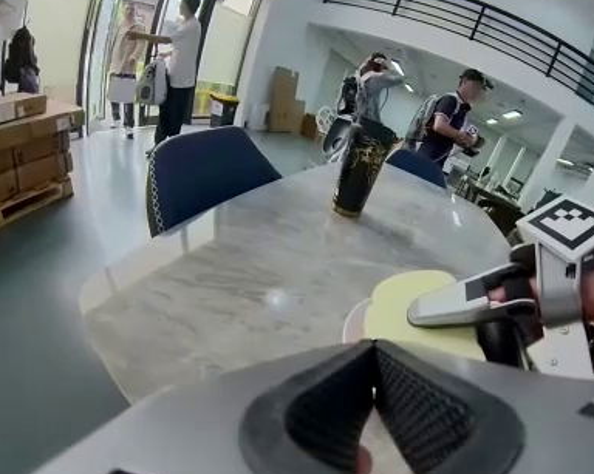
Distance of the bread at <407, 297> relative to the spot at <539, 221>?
That's roughly 0.14 metres.
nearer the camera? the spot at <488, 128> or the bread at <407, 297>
That would be the bread at <407, 297>.
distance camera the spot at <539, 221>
I'd say 0.12 metres.
